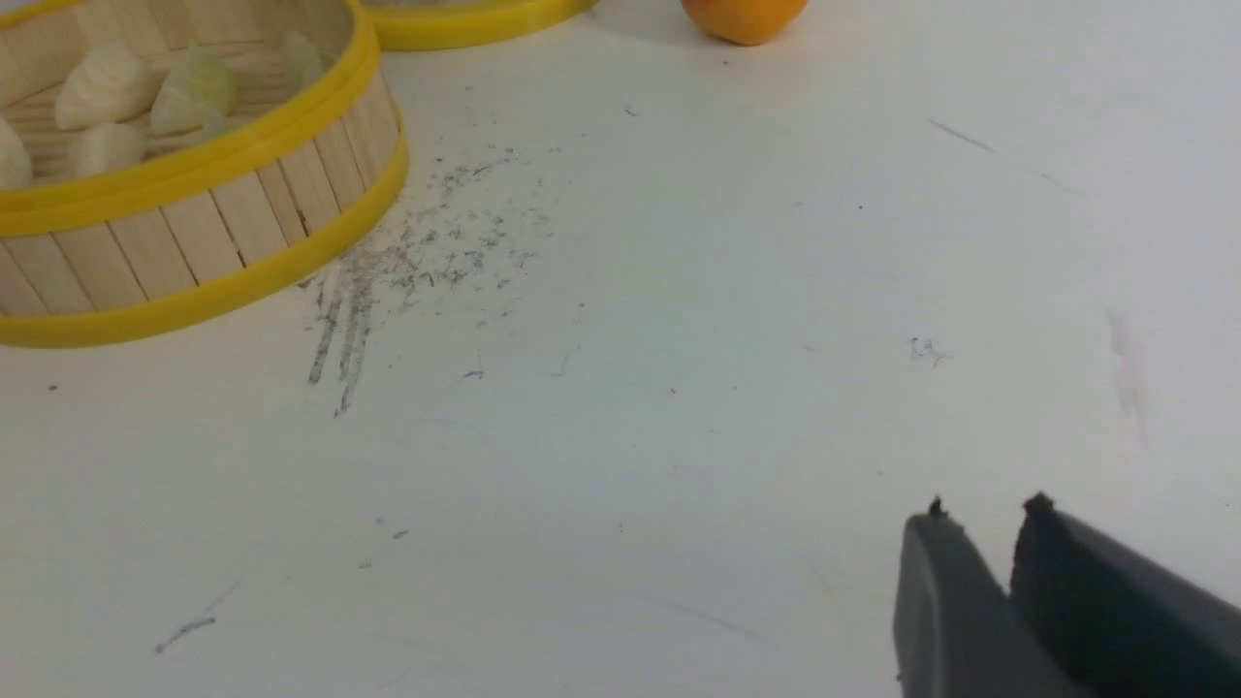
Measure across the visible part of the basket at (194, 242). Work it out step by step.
True size ~ 15.9 cm
Edge pixels: (35, 173), (405, 173)
Size in pixels = 405 - 35 = 370 px
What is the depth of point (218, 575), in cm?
26.3
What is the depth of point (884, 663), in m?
0.23
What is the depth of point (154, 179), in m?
0.31
